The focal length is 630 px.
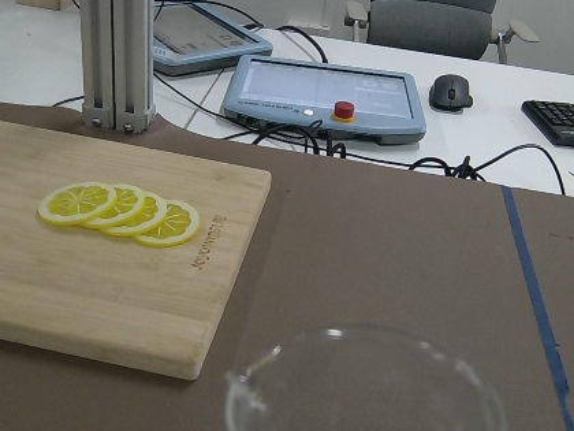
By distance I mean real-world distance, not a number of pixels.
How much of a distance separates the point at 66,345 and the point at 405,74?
815 millimetres

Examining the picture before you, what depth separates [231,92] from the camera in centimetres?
93.9

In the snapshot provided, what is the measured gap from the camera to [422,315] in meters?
0.474

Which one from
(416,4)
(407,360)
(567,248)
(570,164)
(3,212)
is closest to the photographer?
(407,360)

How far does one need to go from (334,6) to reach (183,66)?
1581mm

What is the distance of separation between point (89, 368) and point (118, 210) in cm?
13.5

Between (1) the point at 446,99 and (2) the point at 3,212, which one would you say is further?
(1) the point at 446,99

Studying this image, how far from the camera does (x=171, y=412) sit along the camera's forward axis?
381 mm

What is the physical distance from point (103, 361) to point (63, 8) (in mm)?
1042

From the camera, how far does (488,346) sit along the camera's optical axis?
0.454m

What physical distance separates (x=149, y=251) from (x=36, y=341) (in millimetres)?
102

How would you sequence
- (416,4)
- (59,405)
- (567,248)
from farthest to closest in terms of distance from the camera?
(416,4) → (567,248) → (59,405)

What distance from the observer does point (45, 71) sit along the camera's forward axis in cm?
99.8

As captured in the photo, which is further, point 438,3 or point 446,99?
point 438,3

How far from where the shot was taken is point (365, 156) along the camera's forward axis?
0.872 metres

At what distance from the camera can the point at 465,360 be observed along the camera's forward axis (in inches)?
17.34

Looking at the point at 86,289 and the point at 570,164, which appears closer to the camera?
the point at 86,289

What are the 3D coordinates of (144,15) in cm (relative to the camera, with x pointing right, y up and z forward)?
(-13.1, 18.3, 57.1)

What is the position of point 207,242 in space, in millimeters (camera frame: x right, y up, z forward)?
(-61, -21, 488)

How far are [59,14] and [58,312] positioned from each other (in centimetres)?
97.5

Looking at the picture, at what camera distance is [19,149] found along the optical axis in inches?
22.30

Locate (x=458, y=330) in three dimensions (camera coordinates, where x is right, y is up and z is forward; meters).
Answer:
(0.125, -0.083, 0.464)

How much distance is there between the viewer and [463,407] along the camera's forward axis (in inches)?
13.22
